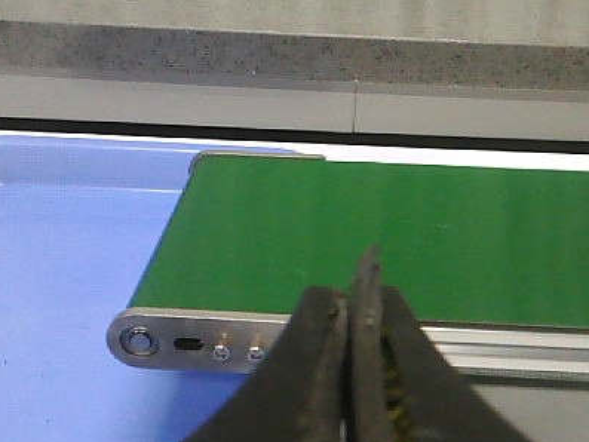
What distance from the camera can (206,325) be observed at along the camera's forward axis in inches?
11.95

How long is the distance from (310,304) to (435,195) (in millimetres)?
297

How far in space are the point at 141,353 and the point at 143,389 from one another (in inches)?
2.31

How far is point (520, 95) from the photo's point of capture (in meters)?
0.589

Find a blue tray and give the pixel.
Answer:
[11, 334]

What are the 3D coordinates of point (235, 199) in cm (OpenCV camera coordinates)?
(-3.1, -1.2, 39.1)

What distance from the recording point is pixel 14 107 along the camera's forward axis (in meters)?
0.624

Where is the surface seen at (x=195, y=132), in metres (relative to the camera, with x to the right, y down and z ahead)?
(-0.085, -0.076, 0.629)

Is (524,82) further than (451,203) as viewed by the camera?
Yes

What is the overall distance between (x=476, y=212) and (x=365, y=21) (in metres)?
0.281

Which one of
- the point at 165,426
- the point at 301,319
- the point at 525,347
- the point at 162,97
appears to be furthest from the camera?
the point at 162,97

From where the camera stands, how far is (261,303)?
31.3 centimetres

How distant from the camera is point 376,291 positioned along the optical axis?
11.6 centimetres

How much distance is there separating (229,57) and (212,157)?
180 mm

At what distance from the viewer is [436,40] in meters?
0.563

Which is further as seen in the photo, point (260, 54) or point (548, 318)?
point (260, 54)

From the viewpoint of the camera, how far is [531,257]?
344 mm

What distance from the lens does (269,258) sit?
0.343 m

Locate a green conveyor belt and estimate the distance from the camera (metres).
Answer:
(517, 246), 0.352 metres
